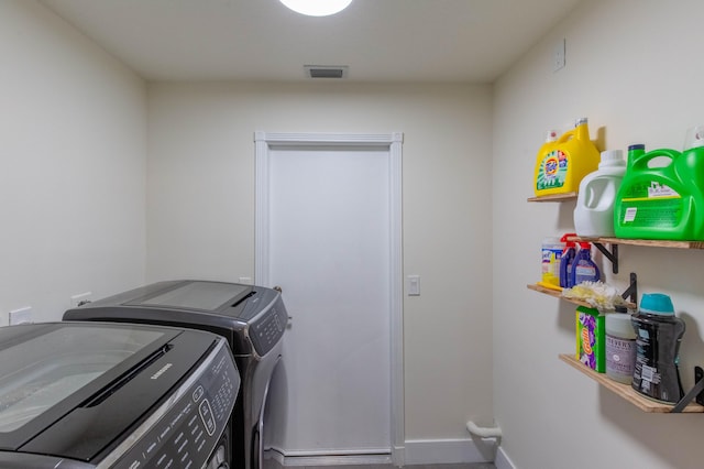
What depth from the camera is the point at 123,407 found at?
1.82 feet

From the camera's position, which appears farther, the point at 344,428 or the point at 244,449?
the point at 344,428

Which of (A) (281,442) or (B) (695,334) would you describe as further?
(A) (281,442)

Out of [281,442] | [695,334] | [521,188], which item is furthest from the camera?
[281,442]

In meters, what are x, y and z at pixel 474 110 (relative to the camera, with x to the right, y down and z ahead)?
(0.75, -0.76, 2.01)

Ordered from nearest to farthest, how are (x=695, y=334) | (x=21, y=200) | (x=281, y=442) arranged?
(x=695, y=334)
(x=21, y=200)
(x=281, y=442)

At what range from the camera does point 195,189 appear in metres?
1.97

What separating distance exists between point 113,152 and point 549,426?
2.51 m

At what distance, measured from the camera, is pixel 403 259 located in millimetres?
2010

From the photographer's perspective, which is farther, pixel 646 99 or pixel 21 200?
pixel 21 200

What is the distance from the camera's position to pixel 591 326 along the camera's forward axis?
3.59ft

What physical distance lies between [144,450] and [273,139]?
173cm

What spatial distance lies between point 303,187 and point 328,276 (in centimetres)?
58

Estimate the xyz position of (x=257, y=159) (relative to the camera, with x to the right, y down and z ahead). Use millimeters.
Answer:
(-563, -451, 1968)

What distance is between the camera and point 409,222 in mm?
2010

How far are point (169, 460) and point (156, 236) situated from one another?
172cm

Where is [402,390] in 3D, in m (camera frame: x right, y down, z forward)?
(0.30, 0.94, 1.99)

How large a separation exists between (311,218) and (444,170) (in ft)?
2.86

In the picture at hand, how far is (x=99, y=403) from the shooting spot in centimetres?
57

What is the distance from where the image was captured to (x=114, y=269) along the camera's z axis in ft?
5.62

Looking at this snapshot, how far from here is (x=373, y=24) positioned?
4.66 ft

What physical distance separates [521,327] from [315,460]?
146cm

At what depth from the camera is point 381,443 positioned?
2045 mm
